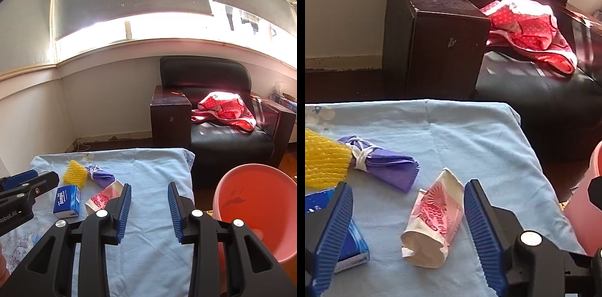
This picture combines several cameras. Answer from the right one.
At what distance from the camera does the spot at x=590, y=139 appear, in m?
It's about 1.02 m away.

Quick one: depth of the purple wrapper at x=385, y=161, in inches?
It's roughly 11 in from the lens.

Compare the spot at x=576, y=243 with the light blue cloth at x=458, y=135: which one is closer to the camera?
The nearer one is the spot at x=576, y=243.

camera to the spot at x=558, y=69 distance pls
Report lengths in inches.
The spot at x=558, y=69 sits about 35 in away.

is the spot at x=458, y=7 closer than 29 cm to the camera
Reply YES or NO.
NO

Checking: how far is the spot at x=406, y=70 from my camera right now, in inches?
25 in, roughly.

